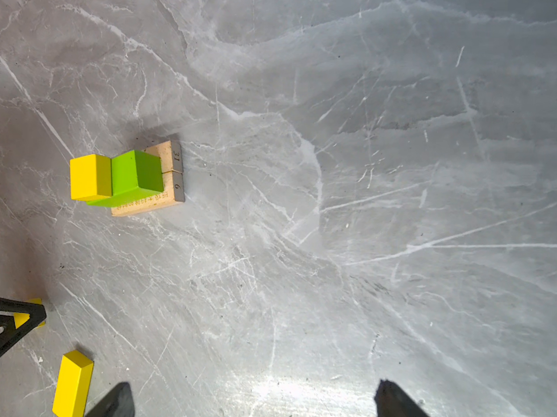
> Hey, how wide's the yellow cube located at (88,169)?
~1.3 inches
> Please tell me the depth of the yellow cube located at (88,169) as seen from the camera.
~9.1 inches
